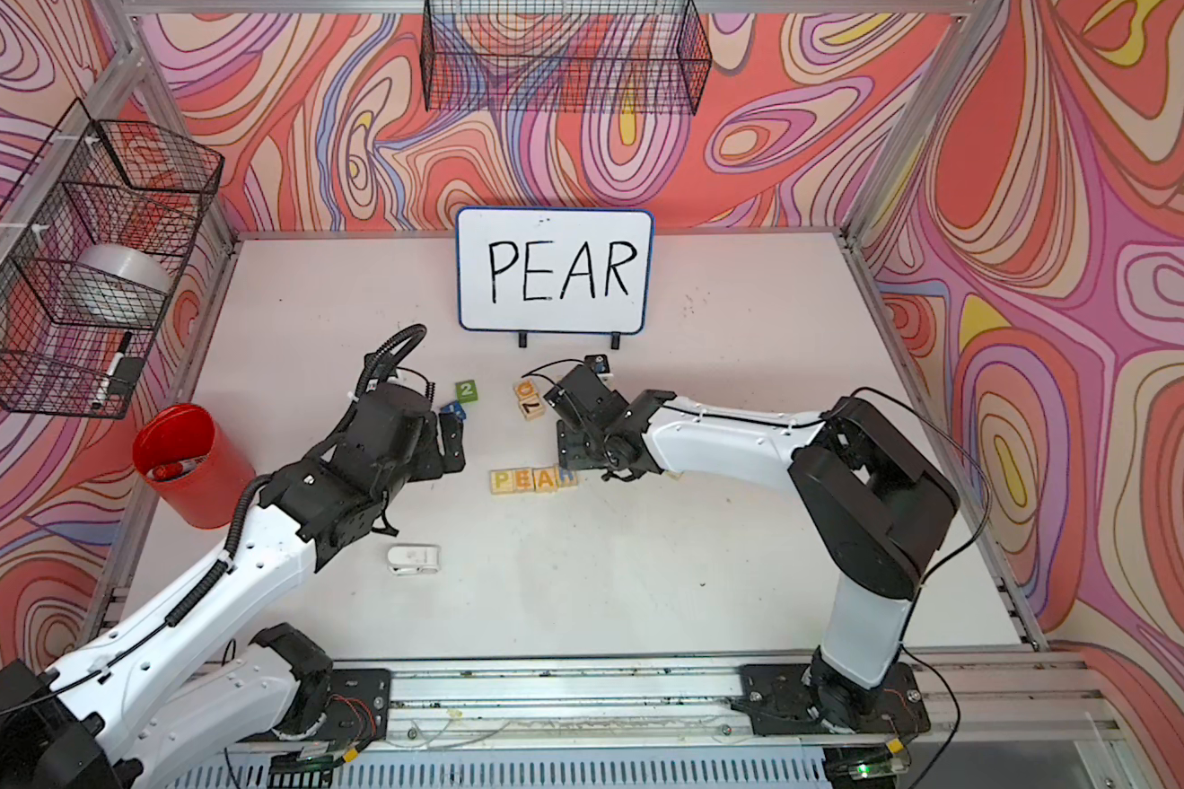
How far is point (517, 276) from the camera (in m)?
1.020
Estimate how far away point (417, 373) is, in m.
0.701
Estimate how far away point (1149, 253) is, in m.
0.686
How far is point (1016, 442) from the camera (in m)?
0.868
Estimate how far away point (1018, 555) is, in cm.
88.3
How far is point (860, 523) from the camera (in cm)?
47.6
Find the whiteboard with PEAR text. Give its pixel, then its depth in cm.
(521, 269), 101.9 cm
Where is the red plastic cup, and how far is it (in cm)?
(190, 464), 84.7 cm
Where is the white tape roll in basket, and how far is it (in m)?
(136, 287), 0.715 m
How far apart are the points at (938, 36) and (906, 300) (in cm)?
42.0
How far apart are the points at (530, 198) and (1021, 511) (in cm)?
86.0
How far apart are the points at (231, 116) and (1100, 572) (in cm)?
131.1
